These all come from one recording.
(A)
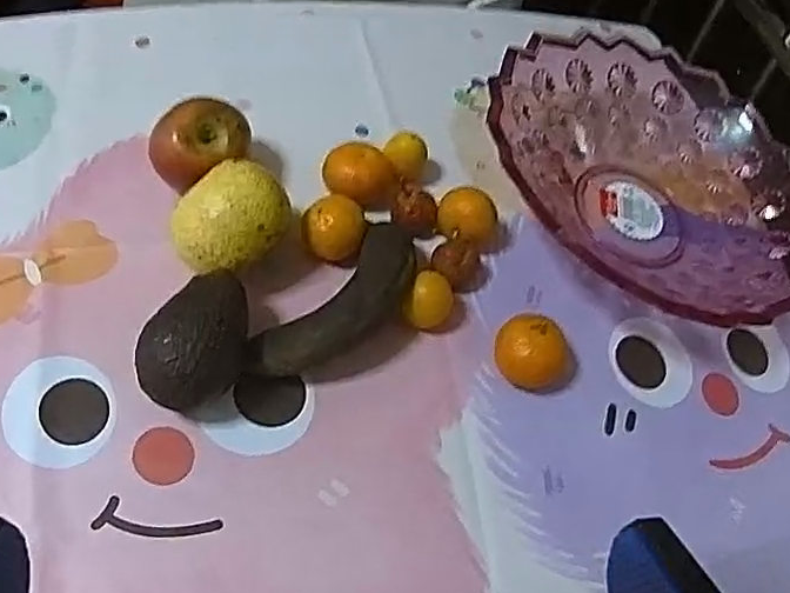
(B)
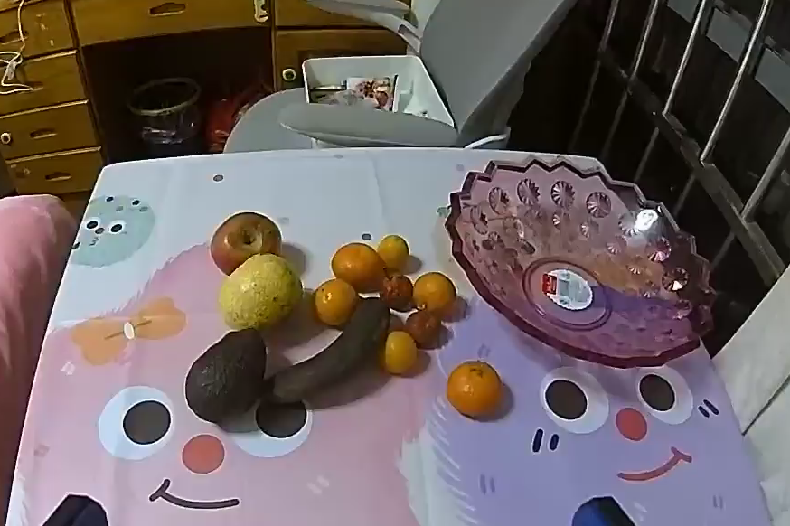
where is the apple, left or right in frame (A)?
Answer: Left
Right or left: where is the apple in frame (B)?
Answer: Left
